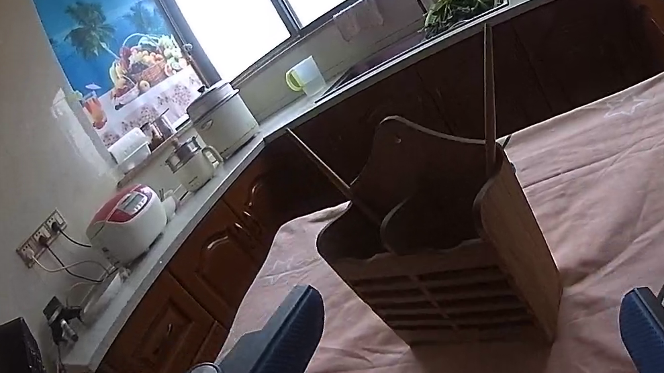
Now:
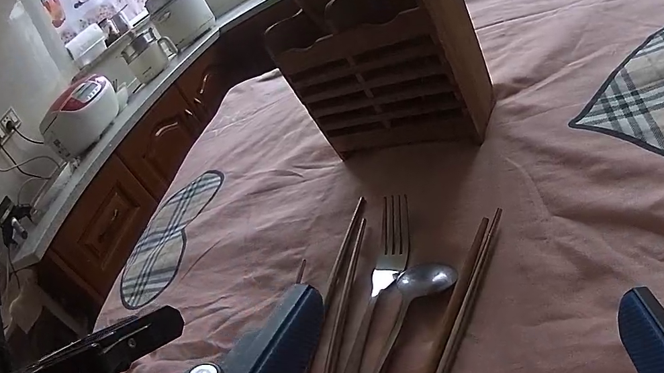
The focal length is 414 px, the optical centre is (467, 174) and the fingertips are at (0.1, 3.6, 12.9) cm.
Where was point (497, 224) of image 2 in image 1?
out of view
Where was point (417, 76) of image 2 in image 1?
[484, 295]
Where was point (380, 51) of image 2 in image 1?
[444, 273]
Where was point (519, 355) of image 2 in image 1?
out of view
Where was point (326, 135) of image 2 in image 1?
[391, 327]
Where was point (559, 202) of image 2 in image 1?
out of view
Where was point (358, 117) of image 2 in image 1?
[424, 319]
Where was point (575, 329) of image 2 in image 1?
out of view
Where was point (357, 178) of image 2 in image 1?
out of view
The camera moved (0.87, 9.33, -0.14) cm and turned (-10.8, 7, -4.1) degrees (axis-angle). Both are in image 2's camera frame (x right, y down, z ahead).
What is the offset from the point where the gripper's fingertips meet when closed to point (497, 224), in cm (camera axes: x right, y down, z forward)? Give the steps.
Same point in image 1: out of view, so can't triangulate
Depth by eye ~ 23.7 cm
Right of the camera = (x - centre x) * depth / focal length = (497 - 467) * 23.7 / 414 = 1.7 cm
Down from the camera = (y - centre y) * depth / focal length = (224 - 174) * 23.7 / 414 = 2.9 cm
From the fingertips = (right, down, depth) - fingertips = (1.7, 2.9, 23.7) - (0.1, 3.6, 12.9) = (1.6, -0.7, 10.8) cm
Would closing now pinch that exact spot? no
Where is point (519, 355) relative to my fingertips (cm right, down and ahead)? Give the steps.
Same point in image 1: out of view, so can't triangulate
Depth by eye ~ 17.3 cm
Right of the camera ~ 2.3 cm
Down from the camera ~ 8.1 cm
From the fingertips = (right, down, depth) - fingertips = (2.3, 8.1, 17.3) - (0.1, 3.6, 12.9) = (2.2, 4.5, 4.4) cm
Would closing now pinch that exact spot? no
